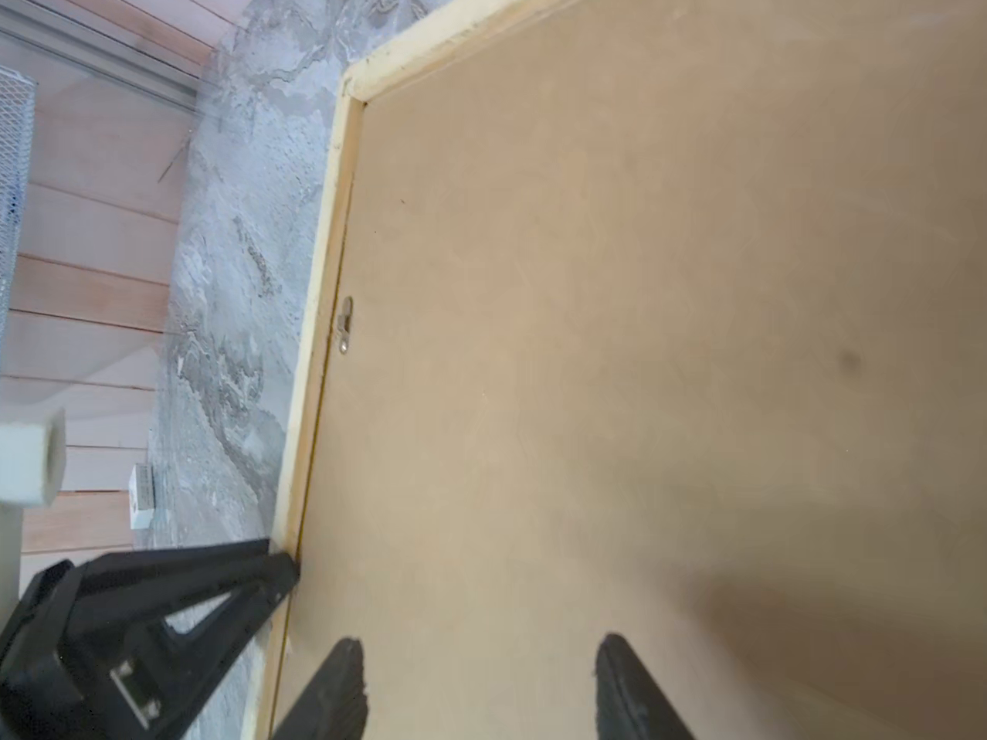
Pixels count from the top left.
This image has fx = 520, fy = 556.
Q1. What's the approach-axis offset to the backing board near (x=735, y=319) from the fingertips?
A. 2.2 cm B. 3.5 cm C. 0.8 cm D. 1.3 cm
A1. B.

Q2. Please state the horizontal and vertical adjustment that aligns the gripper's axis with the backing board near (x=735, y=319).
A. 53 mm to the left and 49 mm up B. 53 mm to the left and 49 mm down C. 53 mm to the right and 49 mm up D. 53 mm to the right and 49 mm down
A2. C.

